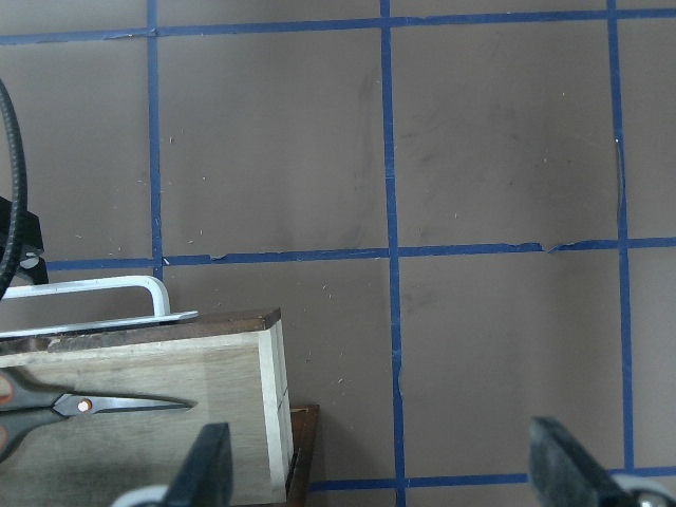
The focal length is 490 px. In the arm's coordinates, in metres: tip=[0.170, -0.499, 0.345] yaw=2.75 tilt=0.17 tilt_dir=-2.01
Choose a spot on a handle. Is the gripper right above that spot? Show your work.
Handle: pixel (17, 425)
Where the gripper would land: (353, 333)
Error right in the image ~ -0.228 m
Error up in the image ~ -0.039 m
Image right, in the arm's axes = (cos(yaw), sin(yaw)) = (cos(2.75), sin(2.75)) = (-0.924, 0.382)
Image up, in the arm's axes = (-sin(yaw), cos(yaw)) = (-0.382, -0.924)
Move = error right * image right + error up * image up = -0.228 * (-0.924, 0.382) + (-0.039) * (-0.382, -0.924) = (0.226, -0.051) m
Target = tip + move = (0.170, -0.499) + (0.226, -0.051) = (0.396, -0.550) m
Distance to move = sqrt(0.226**2 + (-0.051)**2) = 0.232 m
Lined up (within 0.02 m)? 0.232 >= 0.02, so no
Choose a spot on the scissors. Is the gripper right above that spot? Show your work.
Scissors: pixel (34, 406)
Where the gripper would land: (353, 333)
Error right in the image ~ -0.218 m
Error up in the image ~ -0.026 m
Image right, in the arm's axes = (cos(yaw), sin(yaw)) = (cos(2.75), sin(2.75)) = (-0.924, 0.382)
Image up, in the arm's axes = (-sin(yaw), cos(yaw)) = (-0.382, -0.924)
Move = error right * image right + error up * image up = -0.218 * (-0.924, 0.382) + (-0.026) * (-0.382, -0.924) = (0.211, -0.059) m
Target = tip + move = (0.170, -0.499) + (0.211, -0.059) = (0.381, -0.558) m
Distance to move = sqrt(0.211**2 + (-0.059)**2) = 0.219 m
Lined up (within 0.02 m)? 0.219 >= 0.02, so no
